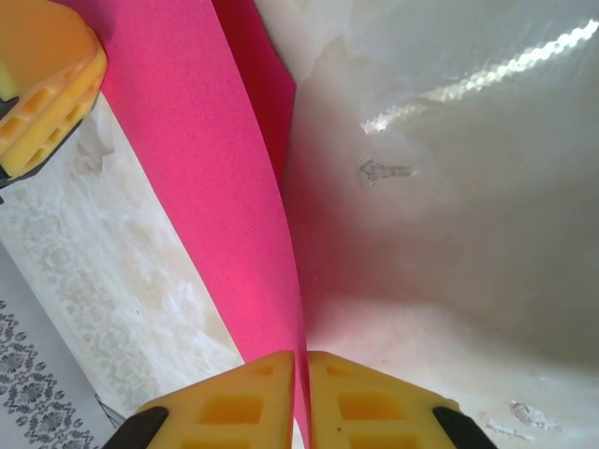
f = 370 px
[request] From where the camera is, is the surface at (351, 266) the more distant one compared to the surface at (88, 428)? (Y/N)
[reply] N
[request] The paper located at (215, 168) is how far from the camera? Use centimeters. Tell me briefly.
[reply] It's roughly 12.2 centimeters from the lens.
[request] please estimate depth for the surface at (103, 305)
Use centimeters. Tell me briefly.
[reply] It's about 31.0 centimeters away.
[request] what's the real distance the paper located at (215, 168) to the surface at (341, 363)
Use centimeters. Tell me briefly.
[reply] Estimated: 7.4 centimeters.
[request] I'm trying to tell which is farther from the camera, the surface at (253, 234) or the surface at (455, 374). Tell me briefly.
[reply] The surface at (253, 234) is the more distant one.
